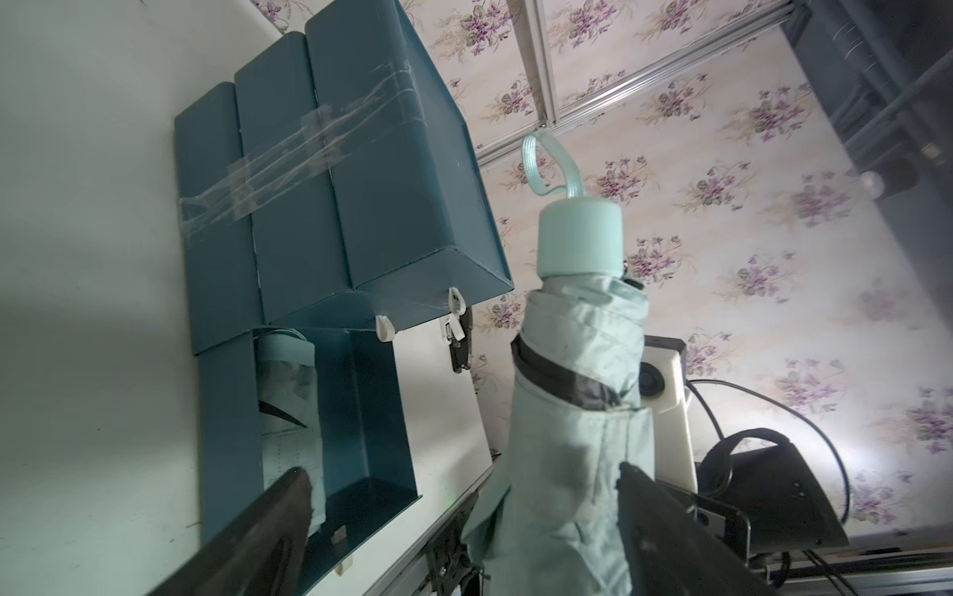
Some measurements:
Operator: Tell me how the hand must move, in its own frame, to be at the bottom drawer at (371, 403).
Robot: left by 119mm, down by 202mm and forward by 240mm
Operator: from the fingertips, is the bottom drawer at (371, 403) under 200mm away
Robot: no
